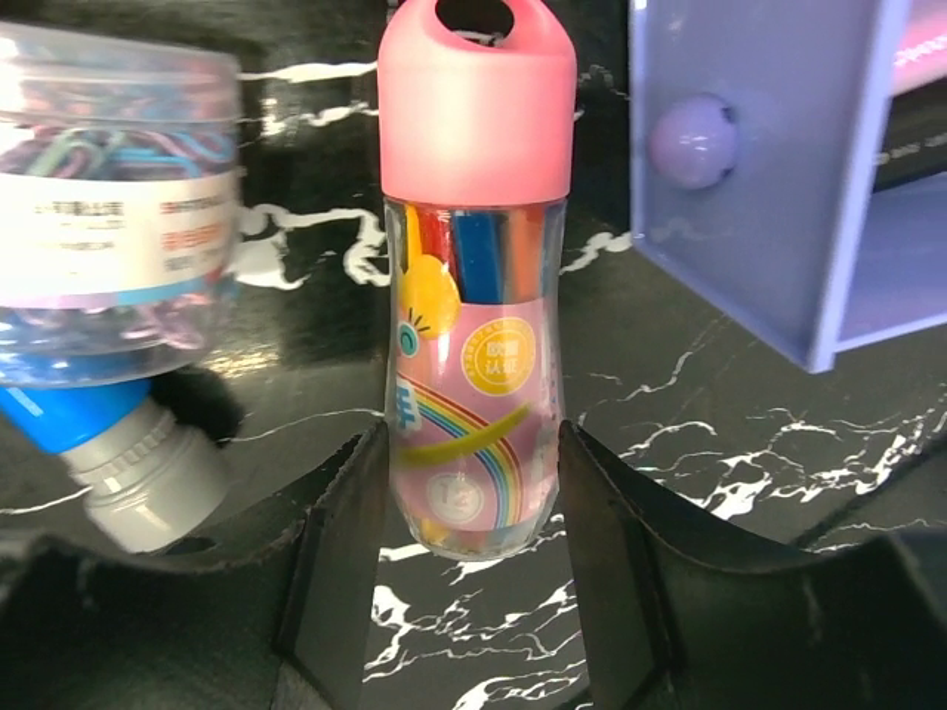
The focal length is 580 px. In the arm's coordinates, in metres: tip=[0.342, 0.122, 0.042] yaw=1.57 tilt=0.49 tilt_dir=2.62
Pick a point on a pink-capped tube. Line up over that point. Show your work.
Pink-capped tube: pixel (475, 117)
Where the gripper would land: (472, 436)
Offset right in the image: about -0.001 m
Offset up in the image: about 0.076 m
Image right, in the arm's axes = (cos(yaw), sin(yaw)) = (cos(1.57), sin(1.57)) = (0.001, 1.000)
Image up, in the arm's axes = (-sin(yaw), cos(yaw)) = (-1.000, 0.001)
Move = offset right * image right + offset up * image up = -0.001 * (0.001, 1.000) + 0.076 * (-1.000, 0.001) = (-0.076, -0.001) m
New position = tip + move = (0.342, 0.122) + (-0.076, -0.001) = (0.266, 0.121) m
Length of the move = sqrt((-0.076)^2 + (-0.001)^2) = 0.076 m
Lined up before moving (within 0.02 m)? 0.076 >= 0.02, so no
